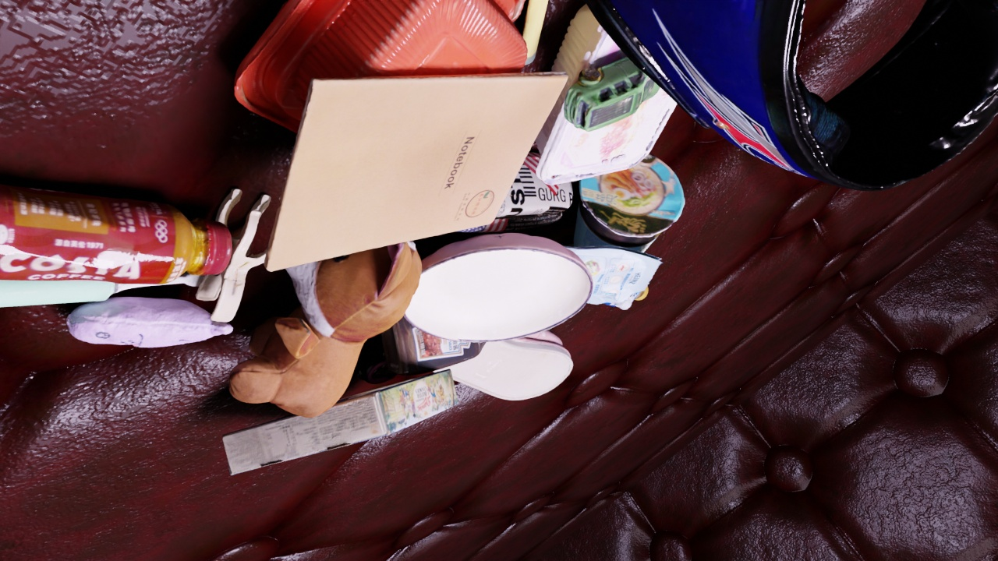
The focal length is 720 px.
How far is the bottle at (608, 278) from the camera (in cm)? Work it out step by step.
Opposite edges: (569, 248), (658, 264)
True size ≈ 12.0 cm
Size in the image = √((658 − 569)² + (264 − 248)²) = 90 px
Depth = focal length × true size / size in the image = 720 × 12.0 / 90 = 96.0 cm
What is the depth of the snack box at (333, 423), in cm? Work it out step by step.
Opposite edges: (226, 457), (455, 390)
True size ≈ 25.0 cm
Size in the image = √((455 − 226)² + (457 − 390)²) = 239 px
Depth = focal length × true size / size in the image = 720 × 25.0 / 239 = 75.3 cm
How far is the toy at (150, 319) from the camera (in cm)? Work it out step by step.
Opposite edges: (67, 325), (231, 325)
True size ≈ 12.7 cm
Size in the image = 231 − 67 = 164 px
Depth = focal length × true size / size in the image = 720 × 12.7 / 164 = 55.8 cm
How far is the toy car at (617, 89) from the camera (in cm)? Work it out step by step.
Opposite edges: (571, 123), (637, 67)
True size ≈ 6.8 cm
Size in the image = √((637 − 571)² + (123 − 67)²) = 87 px
Depth = focal length × true size / size in the image = 720 × 6.8 / 87 = 56.3 cm
